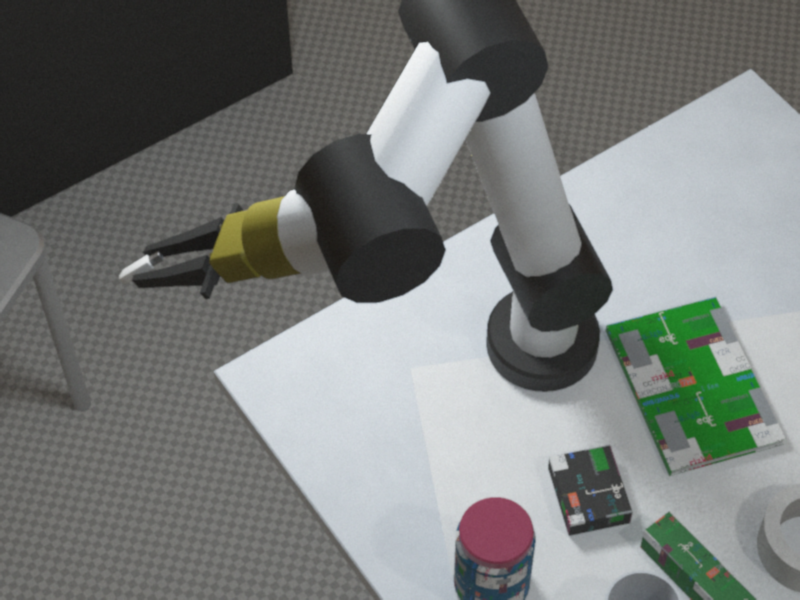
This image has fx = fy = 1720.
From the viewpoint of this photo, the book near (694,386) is 6.5 ft away.
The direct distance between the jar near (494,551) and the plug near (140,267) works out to 1.5 ft.
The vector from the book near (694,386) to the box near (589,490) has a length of 0.6 ft.
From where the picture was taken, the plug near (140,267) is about 5.3 ft away.
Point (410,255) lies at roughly 4.8 ft from the camera.
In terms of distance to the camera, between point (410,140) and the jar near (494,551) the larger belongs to the jar near (494,551).
